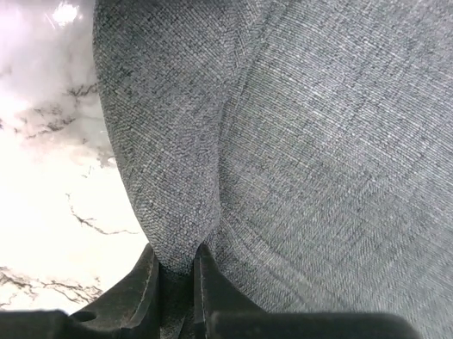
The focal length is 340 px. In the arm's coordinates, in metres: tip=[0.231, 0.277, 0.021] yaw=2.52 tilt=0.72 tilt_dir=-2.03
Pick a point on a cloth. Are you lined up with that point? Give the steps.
Cloth: at (289, 133)
Spot straight below the gripper: (181, 252)
Offset right in the picture: about 0.046 m
Offset up in the picture: about 0.051 m
Picture right, in the arm's axes = (cos(yaw), sin(yaw)) = (cos(2.52), sin(2.52)) = (-0.813, 0.582)
Picture up, in the arm's axes = (-sin(yaw), cos(yaw)) = (-0.582, -0.813)
Move = offset right * picture right + offset up * picture up = 0.046 * (-0.813, 0.582) + 0.051 * (-0.582, -0.813) = (-0.067, -0.015) m
Goal = tip + move = (0.231, 0.277) + (-0.067, -0.015) = (0.164, 0.262) m
Distance to move = sqrt((-0.067)^2 + (-0.015)^2) = 0.069 m
Lined up (within 0.02 m)? 0.069 >= 0.02, so no
